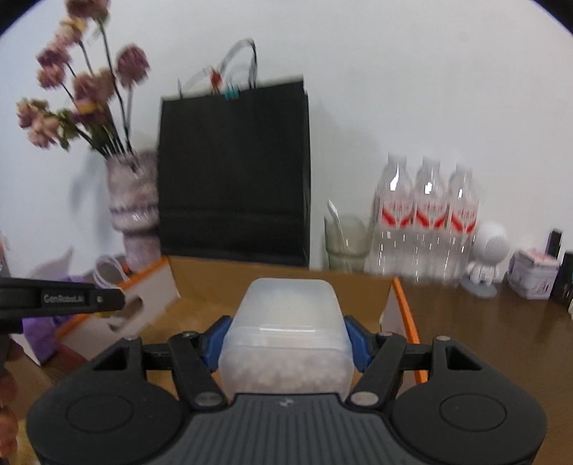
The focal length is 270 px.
<question>Am I right that point 97,334 is closer to the camera than point 215,171, or not?</question>
<answer>Yep.</answer>
<question>I want the depth gap: how far behind point 299,90 is point 138,227? Report lengths in millimeters. No need to be exact.</question>
<answer>134</answer>
<question>For this image, determine the depth of point 280,142. Report lengths in millimeters. No need to be exact.</question>
<answer>348</answer>
<question>distance from camera to point 123,64? Report lengths in millimeters. No need to be exact.</question>
<answer>270</answer>
<question>Find the depth of point 463,236. Report lengths in millimeters. No need to be exact.</question>
<answer>395</answer>
